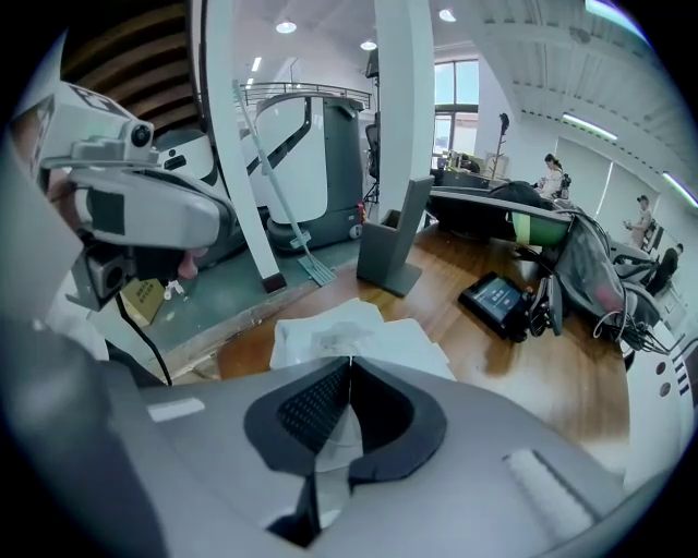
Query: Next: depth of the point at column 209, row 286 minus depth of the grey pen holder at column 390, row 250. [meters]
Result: 0.731 m
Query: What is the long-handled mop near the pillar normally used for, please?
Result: Cleaning floors
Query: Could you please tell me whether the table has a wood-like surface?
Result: Yes, the table has a brown, wood-like surface.
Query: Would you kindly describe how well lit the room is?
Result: The room is brightly lit by ceiling lights and daylight from a window.
